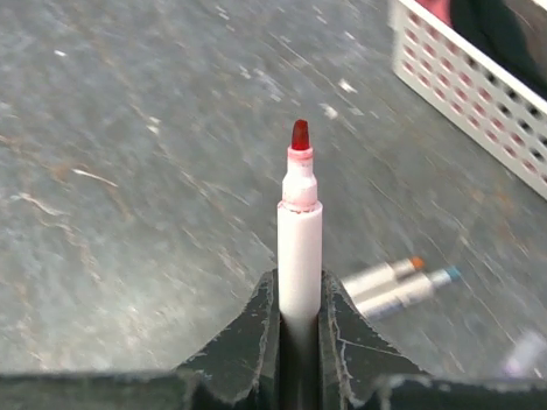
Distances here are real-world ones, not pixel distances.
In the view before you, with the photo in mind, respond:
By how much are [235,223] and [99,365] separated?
0.12 m

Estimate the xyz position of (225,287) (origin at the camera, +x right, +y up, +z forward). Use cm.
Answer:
(-3.0, -5.2, 31.9)

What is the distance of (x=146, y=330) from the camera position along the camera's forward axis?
315 mm

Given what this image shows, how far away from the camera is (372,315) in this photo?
29.7cm

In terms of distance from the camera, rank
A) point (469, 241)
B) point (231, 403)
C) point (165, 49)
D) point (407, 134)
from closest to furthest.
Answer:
1. point (231, 403)
2. point (469, 241)
3. point (407, 134)
4. point (165, 49)

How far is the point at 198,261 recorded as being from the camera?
12.91 inches

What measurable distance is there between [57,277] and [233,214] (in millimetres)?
122

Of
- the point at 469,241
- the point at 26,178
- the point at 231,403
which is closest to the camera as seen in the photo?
the point at 231,403

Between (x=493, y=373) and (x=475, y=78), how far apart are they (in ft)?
0.56

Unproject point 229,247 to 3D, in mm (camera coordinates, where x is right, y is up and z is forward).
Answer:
(-28, -28, 329)

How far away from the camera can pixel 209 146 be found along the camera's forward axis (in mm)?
361

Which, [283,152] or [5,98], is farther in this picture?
[5,98]

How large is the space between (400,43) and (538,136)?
0.11 metres

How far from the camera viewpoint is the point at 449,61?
293mm

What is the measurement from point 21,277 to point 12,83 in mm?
160

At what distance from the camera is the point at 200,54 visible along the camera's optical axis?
394mm

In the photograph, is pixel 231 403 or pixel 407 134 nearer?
pixel 231 403

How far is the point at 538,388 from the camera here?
1.26 inches

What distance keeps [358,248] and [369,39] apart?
16.6 cm

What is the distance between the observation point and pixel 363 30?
384mm

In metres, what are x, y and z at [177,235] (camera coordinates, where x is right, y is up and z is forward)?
(-0.062, -0.021, 0.337)

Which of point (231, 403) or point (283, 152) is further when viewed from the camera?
point (283, 152)

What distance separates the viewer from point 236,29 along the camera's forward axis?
399mm
